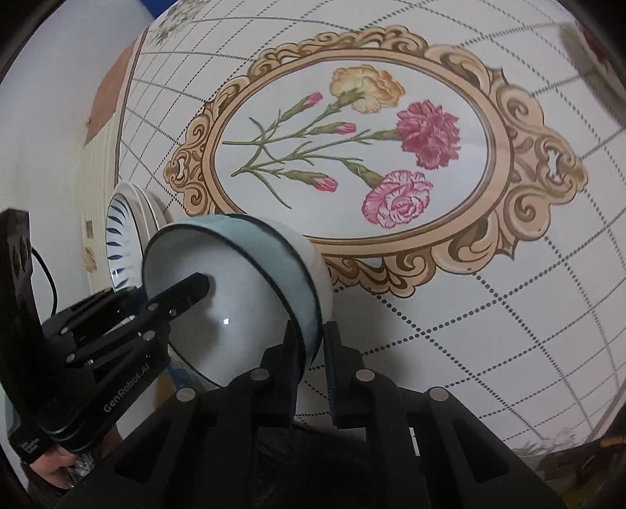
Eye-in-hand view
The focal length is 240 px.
(1) quick q: the point at <411, 234> under 9 cm from the cam? Yes or no?
Solution: no
(2) camera to the point at <513, 285> distance pls
Measure in centimetres. Roughly is fine. Tell me briefly.
Solution: Approximately 12 cm.
(3) Can you tell me whether the point at <231, 90> or the point at <414, 214> is closer to the camera? Tell me briefly.
Solution: The point at <414, 214> is nearer.
(4) Pick the nearer of the point at <311, 343> and the point at <276, 421>. Tell me briefly.
Solution: Pretty sure it's the point at <276, 421>.
